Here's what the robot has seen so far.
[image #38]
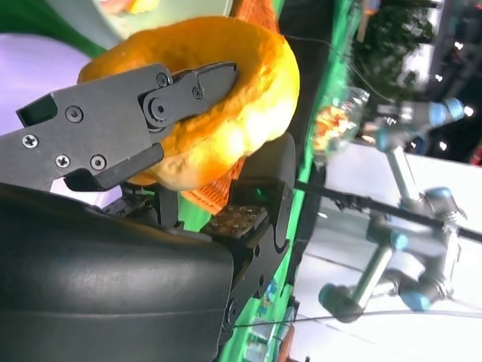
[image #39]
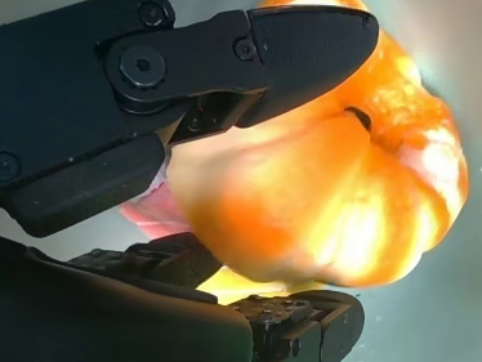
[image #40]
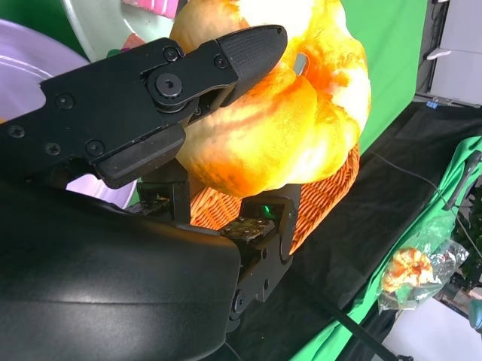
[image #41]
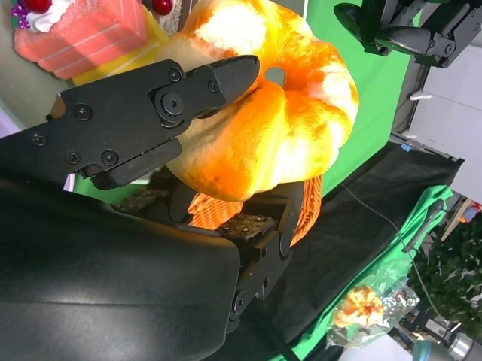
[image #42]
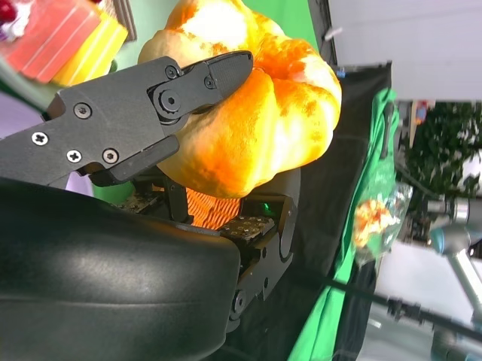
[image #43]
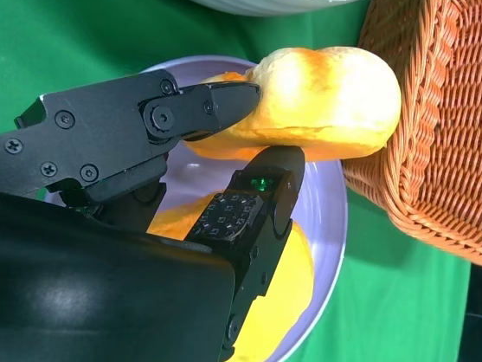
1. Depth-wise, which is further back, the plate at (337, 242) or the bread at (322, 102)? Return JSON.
{"result": "plate"}
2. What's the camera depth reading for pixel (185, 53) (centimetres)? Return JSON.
{"result_cm": 20}
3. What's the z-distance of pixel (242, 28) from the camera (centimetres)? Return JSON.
{"result_cm": 22}
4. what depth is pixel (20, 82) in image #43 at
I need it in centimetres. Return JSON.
{"result_cm": 16}
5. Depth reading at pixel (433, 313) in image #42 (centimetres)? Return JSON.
{"result_cm": 62}
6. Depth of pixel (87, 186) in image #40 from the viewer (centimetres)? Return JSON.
{"result_cm": 26}
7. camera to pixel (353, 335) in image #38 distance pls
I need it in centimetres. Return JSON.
{"result_cm": 171}
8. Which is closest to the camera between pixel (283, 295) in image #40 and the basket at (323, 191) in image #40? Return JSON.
{"result": "basket at (323, 191) in image #40"}
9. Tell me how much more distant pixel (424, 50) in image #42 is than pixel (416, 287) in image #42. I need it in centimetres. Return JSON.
{"result_cm": 49}
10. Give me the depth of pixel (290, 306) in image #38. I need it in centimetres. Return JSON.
{"result_cm": 149}
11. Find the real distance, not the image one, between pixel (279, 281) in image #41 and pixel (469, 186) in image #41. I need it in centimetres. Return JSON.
{"result_cm": 219}
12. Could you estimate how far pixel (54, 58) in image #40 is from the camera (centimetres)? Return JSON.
{"result_cm": 20}
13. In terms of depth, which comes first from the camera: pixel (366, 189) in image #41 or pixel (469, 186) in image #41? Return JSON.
{"result": "pixel (366, 189) in image #41"}
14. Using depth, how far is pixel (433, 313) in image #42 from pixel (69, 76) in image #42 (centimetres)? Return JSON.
{"result_cm": 76}
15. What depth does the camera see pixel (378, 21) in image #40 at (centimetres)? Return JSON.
{"result_cm": 47}
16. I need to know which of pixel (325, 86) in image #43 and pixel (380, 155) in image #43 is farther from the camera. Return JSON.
{"result": "pixel (380, 155) in image #43"}
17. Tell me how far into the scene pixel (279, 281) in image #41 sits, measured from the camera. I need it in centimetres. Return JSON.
{"result_cm": 79}
